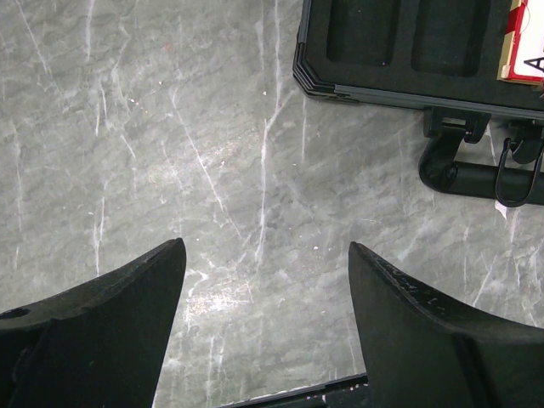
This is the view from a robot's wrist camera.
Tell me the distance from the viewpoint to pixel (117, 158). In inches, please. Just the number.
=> 11.5
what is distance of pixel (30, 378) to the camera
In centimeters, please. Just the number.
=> 5.9
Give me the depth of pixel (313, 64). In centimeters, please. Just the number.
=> 22.2
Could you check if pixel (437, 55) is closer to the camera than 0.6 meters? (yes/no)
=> Yes
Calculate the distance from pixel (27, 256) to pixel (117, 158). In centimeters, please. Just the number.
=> 11.6
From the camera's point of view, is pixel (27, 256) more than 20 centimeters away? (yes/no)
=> Yes
